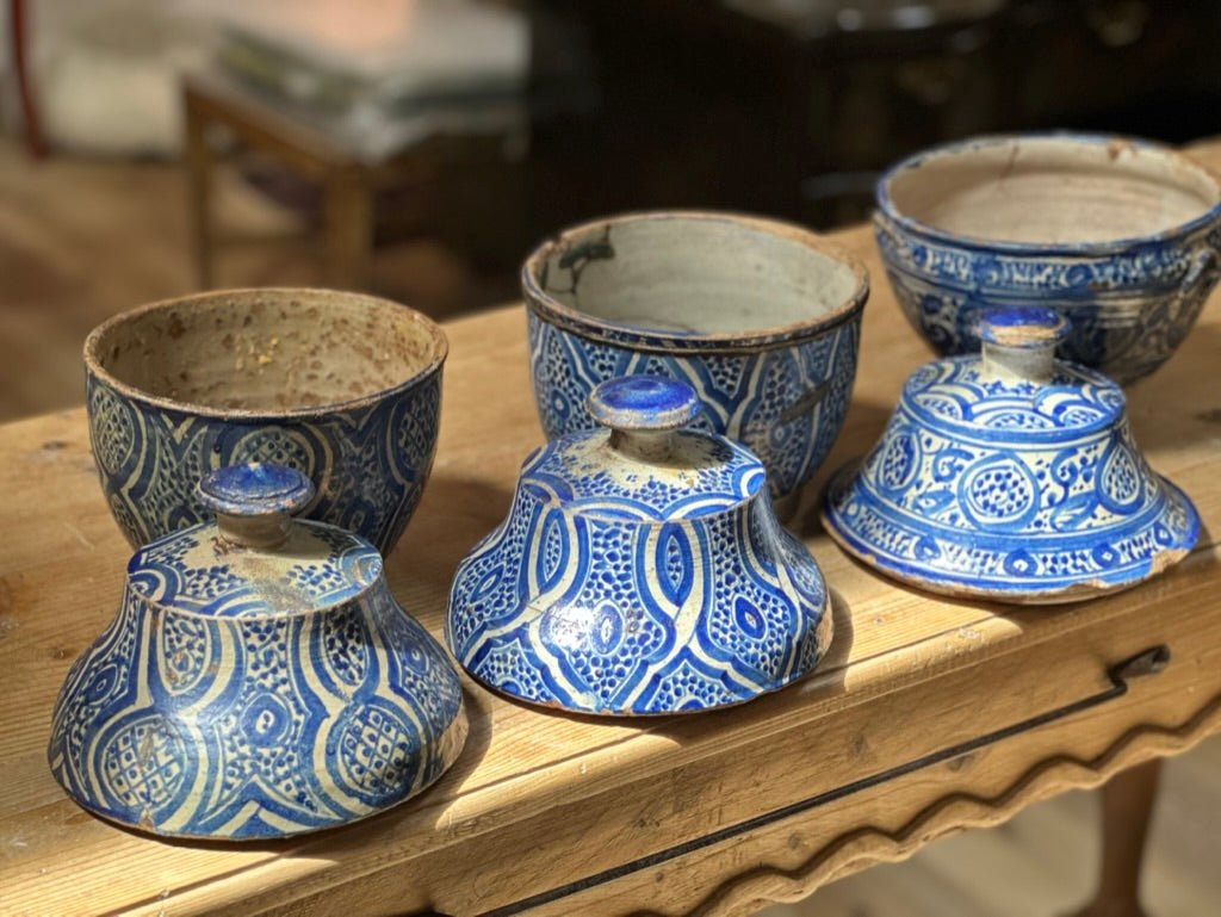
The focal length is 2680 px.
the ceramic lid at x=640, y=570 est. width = 0.23 metres
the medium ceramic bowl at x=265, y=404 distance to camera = 1.87 metres
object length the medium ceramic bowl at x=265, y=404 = 0.23 metres
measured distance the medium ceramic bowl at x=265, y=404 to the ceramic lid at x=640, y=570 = 0.35 metres
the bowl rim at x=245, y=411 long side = 0.23 metres
